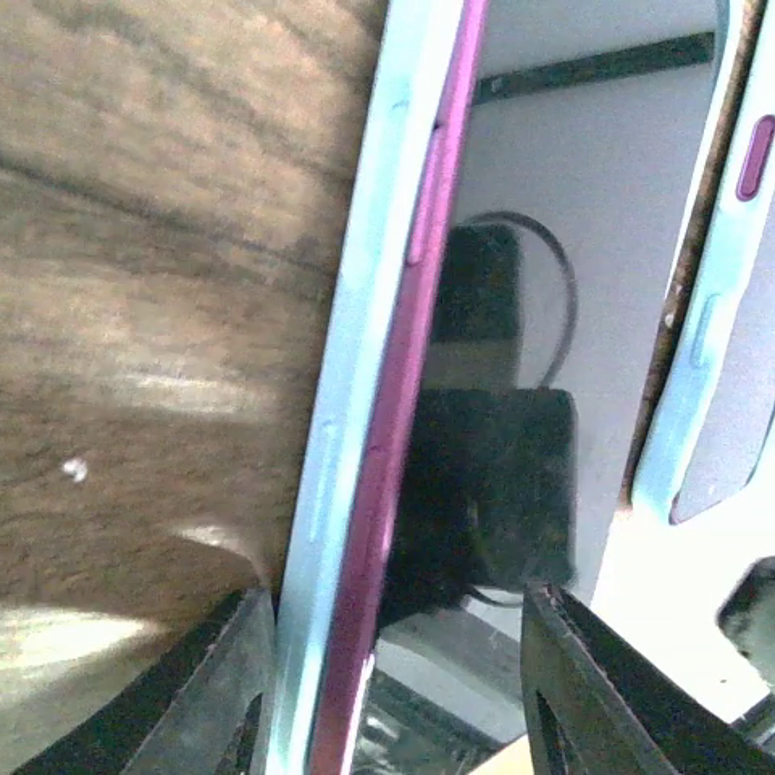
Operator: If a vertical line through the gripper splits the frame and I delete the piece lacking the phone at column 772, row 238, is it the right or left piece that gets deleted?
Robot: Left
Operator: Which half of the frame is the better place to drop a tool that must not touch the phone, right or left?
Robot: Left
